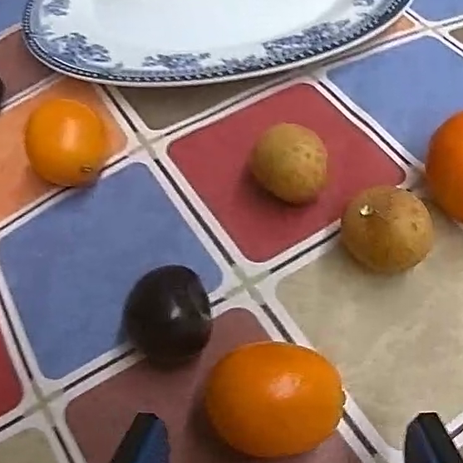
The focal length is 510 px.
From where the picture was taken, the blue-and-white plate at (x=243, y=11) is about 23.1 cm away.
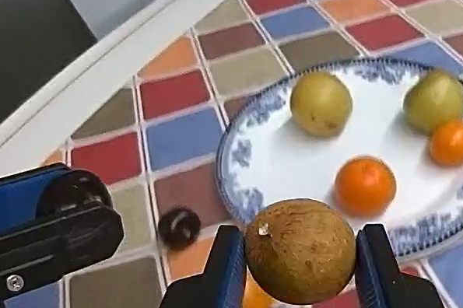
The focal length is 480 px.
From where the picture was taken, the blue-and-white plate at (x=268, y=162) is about 36.1 cm away.
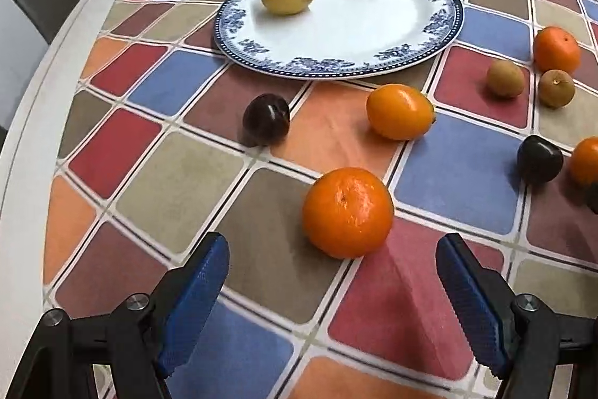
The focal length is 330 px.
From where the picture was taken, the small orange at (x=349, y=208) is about 12.7 cm away.
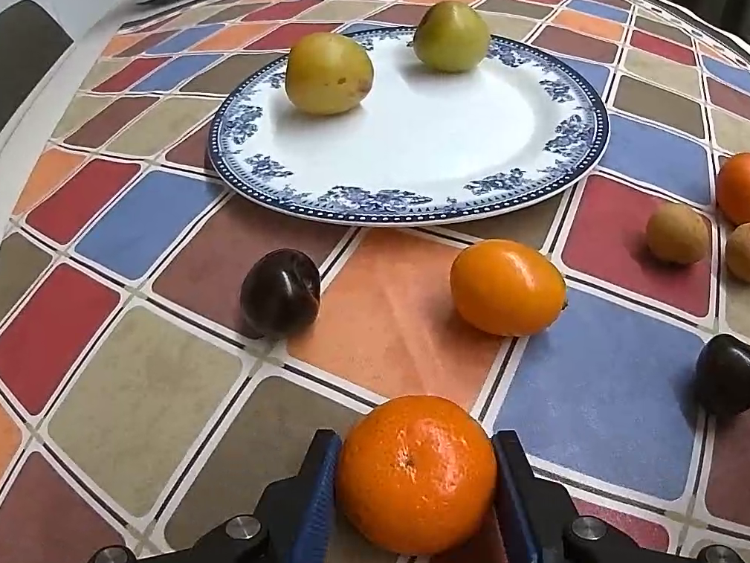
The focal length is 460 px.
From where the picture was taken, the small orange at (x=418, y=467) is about 9.4 cm away.
